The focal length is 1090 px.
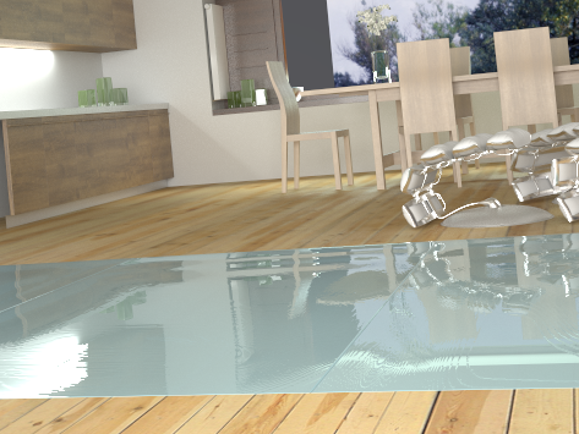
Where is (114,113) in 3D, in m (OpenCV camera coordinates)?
(-1.48, -0.88, 9.10)

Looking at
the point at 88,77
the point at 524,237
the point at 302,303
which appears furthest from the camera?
the point at 88,77

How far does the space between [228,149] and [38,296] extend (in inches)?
237

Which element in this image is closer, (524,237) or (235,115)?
(524,237)

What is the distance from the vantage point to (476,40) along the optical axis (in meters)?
9.93

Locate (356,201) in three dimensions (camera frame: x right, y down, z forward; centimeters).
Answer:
(44, -11, 709)

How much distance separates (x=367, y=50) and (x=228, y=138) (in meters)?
1.56

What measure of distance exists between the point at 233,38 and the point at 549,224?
19.5 feet

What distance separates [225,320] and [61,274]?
5.36 ft

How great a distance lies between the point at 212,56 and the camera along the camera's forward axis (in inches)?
400

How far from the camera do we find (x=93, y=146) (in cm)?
867

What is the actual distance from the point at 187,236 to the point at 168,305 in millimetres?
2120

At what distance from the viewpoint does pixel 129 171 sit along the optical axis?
9.34 meters

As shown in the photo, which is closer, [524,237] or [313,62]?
[524,237]

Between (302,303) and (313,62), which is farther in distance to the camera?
(313,62)

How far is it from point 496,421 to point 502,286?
57.2 inches

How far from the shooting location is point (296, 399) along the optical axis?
2.45 m

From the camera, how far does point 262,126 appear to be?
33.1 feet

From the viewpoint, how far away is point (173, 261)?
495cm

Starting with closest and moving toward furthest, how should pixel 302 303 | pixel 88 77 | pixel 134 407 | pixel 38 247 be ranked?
pixel 134 407
pixel 302 303
pixel 38 247
pixel 88 77

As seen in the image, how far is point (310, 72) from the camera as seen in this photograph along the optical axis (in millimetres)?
10359

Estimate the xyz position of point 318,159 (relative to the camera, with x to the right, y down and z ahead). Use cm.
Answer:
(27, -53, 1000)

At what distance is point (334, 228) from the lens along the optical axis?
5675 millimetres
